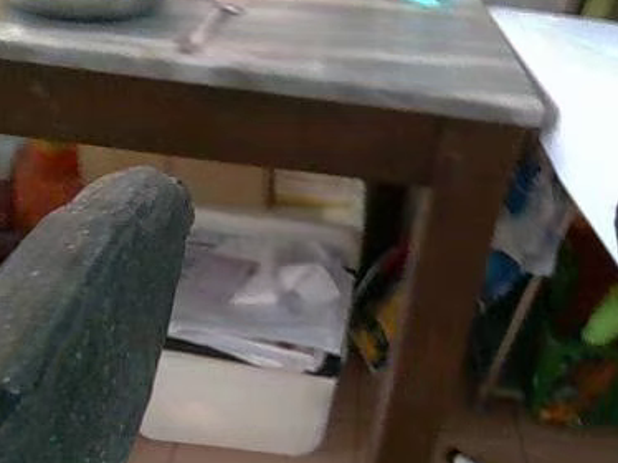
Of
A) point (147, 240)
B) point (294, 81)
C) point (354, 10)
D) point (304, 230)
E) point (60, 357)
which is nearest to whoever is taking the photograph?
point (60, 357)

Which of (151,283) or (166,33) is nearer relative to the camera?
(151,283)

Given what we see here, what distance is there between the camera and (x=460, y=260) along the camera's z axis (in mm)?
571

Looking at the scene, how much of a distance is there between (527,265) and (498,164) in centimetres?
37.6

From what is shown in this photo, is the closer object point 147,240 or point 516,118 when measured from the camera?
point 147,240

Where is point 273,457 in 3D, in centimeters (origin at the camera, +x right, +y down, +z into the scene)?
(-5.3, 34.4, 105.9)

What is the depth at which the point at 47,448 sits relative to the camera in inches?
2.56

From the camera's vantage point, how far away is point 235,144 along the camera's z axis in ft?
1.692

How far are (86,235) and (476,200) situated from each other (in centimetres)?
48.2

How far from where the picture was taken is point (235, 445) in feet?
3.511

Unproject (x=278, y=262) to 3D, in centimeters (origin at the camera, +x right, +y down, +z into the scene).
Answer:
(-4.5, 4.4, 101.9)

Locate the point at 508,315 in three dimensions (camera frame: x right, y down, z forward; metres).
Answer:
(0.311, 0.129, 1.025)

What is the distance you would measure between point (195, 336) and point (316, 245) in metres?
0.239

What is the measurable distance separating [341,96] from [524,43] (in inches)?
9.84

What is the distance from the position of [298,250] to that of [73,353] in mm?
971

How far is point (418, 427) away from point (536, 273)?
26.8 centimetres

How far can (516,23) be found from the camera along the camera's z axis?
0.688 metres

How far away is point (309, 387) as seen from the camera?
95.9cm

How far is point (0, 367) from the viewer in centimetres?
6.1

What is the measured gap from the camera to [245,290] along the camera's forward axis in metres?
0.972

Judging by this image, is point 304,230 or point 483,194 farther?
point 304,230

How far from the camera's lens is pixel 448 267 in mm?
578

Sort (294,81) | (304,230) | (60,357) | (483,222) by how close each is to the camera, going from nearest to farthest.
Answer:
1. (60,357)
2. (294,81)
3. (483,222)
4. (304,230)
